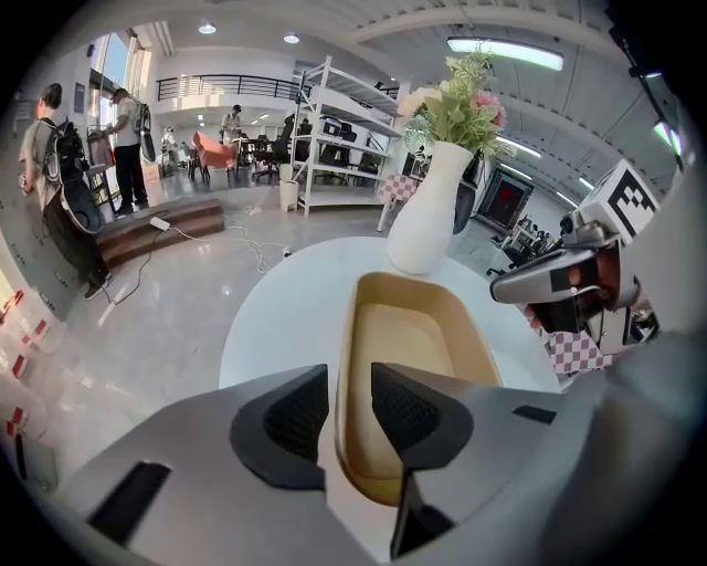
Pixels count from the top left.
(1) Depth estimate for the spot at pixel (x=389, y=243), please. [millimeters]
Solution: about 259 mm
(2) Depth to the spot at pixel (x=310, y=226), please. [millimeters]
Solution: about 1903 mm
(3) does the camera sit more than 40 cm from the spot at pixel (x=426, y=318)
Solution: no
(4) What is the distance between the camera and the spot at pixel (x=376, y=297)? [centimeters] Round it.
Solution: about 17 cm
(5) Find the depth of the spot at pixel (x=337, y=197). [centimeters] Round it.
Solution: about 242 cm
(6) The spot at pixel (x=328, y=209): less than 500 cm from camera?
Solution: yes
